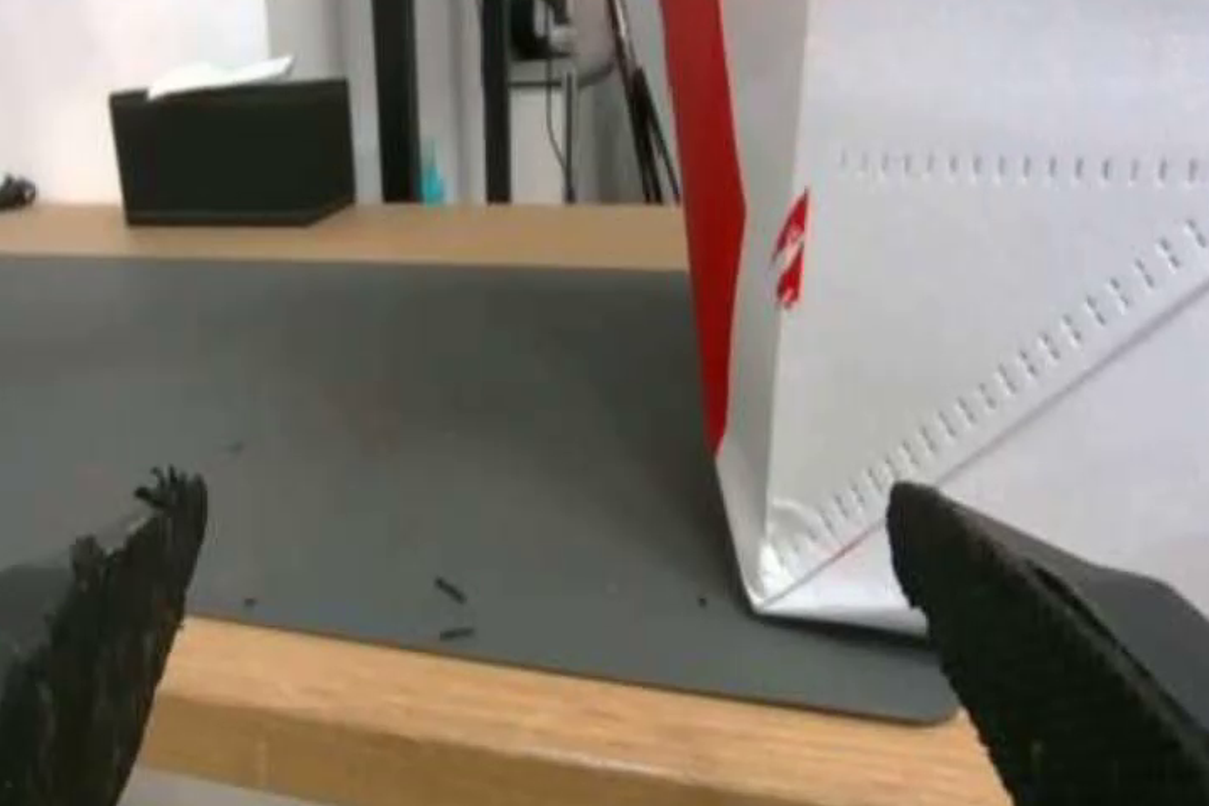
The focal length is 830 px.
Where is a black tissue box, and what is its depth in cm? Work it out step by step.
Pixel: (236, 155)
Opposite edges: (118, 164), (350, 150)
Apparent size = sqrt((350 - 118)**2 + (164 - 150)**2) = 232 px
Physical size ~ 22.7 cm
Distance from the camera = focal length * physical size / apparent size = 830 * 22.7 / 232 = 81.2 cm
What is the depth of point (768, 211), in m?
0.223
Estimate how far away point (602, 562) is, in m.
0.281
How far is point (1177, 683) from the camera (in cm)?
8.1
